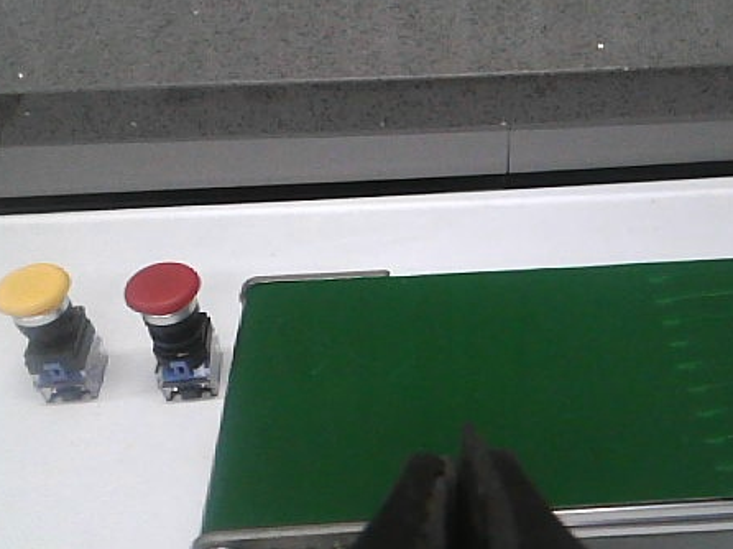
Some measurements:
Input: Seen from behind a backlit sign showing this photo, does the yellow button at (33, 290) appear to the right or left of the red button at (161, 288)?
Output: Right.
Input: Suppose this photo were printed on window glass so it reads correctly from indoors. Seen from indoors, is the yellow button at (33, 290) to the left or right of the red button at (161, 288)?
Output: Left.
